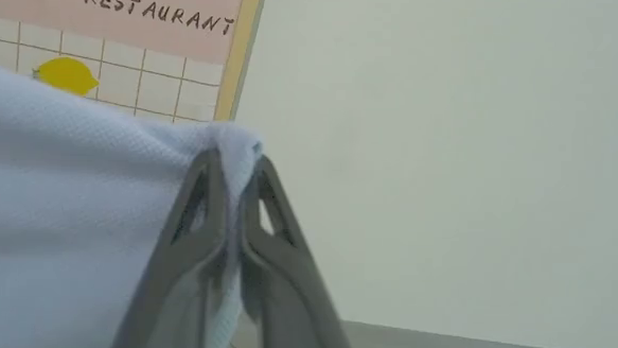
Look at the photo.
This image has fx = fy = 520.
**What's the distance from my viewpoint to pixel 181,37?**
59.9cm

**Check whether pixel 456,29 lies at a greater depth than pixel 514,282. Return a boolean.**
false

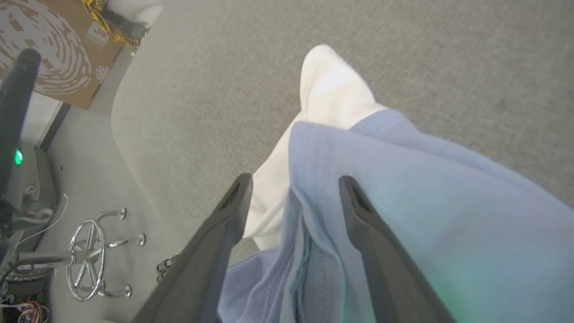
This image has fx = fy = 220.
**What's the distance from my viewpoint to pixel 193,264?**
6.2cm

**Check whether pixel 232,222 lies at a greater depth than pixel 398,40. Return a boolean.**
false

